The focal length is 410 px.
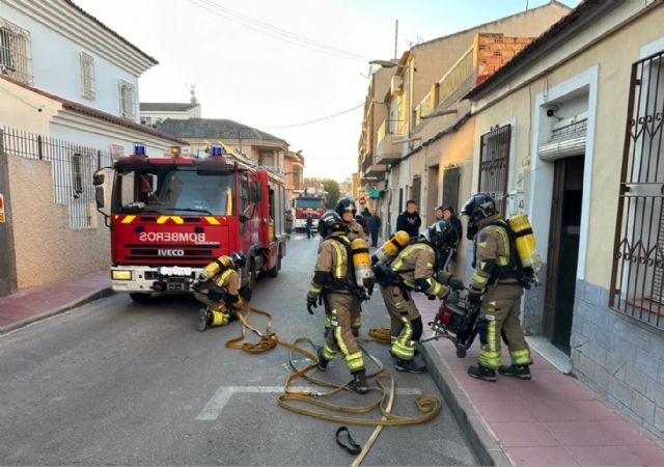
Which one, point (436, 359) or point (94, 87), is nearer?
point (436, 359)

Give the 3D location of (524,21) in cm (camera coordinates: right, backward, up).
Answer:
(611, -1301, 673)

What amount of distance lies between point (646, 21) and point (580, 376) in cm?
315

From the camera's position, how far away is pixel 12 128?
7863mm

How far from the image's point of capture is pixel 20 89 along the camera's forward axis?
845 cm

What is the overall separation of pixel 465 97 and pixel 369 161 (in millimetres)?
16534

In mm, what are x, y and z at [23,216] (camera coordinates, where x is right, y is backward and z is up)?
(-5796, -7699, 321)

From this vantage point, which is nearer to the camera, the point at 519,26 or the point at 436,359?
the point at 436,359

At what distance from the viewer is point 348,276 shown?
13.7 feet

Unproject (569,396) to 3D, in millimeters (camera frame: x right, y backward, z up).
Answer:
(2121, -3668, -1462)

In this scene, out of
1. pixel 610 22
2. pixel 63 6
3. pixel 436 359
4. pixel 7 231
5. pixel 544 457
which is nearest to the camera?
pixel 544 457

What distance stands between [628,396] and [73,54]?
50.0ft

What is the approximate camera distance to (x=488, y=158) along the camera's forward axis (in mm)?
6766

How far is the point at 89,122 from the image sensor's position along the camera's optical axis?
11.2 m

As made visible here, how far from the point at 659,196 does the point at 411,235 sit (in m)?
6.79

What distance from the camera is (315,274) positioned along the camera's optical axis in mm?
4145

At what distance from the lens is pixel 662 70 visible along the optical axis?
322 cm

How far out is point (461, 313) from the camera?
4379mm

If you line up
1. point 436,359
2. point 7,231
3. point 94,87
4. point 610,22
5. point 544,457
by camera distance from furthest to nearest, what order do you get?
point 94,87 > point 7,231 > point 436,359 > point 610,22 > point 544,457

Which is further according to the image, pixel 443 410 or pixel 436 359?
pixel 436 359

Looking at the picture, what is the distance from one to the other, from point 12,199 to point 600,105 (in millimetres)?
9059

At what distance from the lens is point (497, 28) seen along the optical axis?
43.3ft

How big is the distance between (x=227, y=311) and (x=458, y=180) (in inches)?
201
